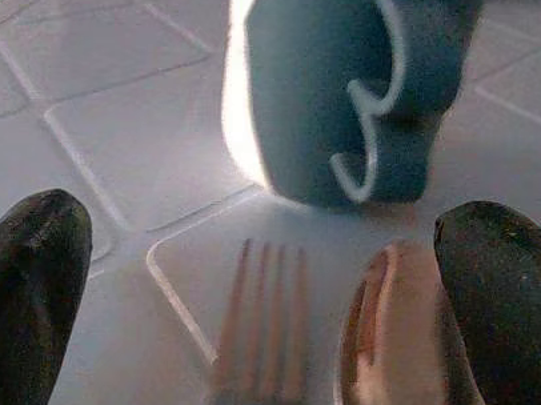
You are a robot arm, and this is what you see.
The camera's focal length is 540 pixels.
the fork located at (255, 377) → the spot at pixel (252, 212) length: 6.4 cm
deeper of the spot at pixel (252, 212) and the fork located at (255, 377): The spot at pixel (252, 212)
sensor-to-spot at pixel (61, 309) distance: 8.3 cm
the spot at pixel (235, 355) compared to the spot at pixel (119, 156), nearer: The spot at pixel (235, 355)
